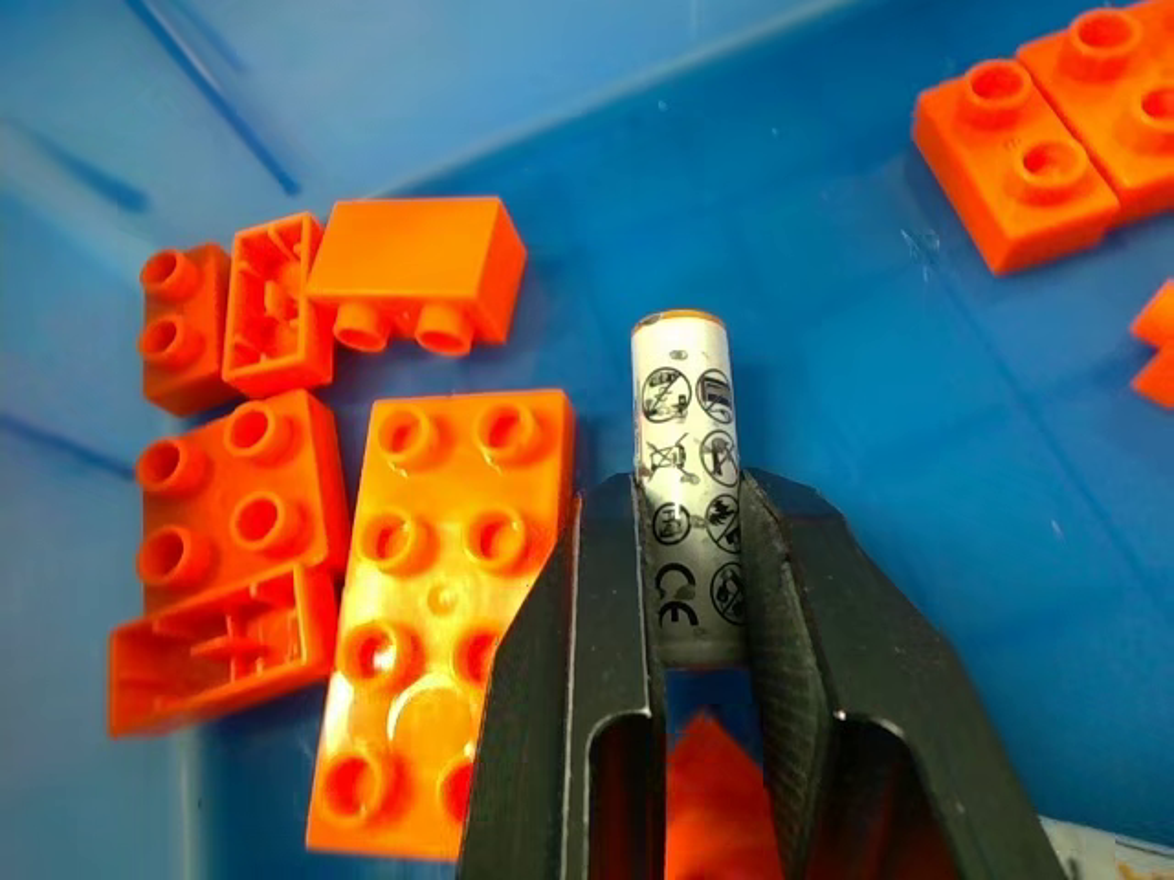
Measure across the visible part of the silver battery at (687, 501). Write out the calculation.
Physical span ≈ 5.0 cm
Opposite edges: (681, 310), (693, 667)
Span in pixels = √((693 - 681)² + (667 - 310)²) = 357 px
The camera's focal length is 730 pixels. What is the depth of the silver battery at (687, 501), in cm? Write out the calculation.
Distance = focal length × physical span / span in pixels = 730 × 5.0 / 357 = 10.2 cm
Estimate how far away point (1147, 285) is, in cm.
11.4
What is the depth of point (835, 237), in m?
0.13
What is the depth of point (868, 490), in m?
0.11
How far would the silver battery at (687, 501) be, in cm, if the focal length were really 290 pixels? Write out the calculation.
Distance = focal length × physical span / span in pixels = 290 × 5.0 / 357 = 4.1 cm
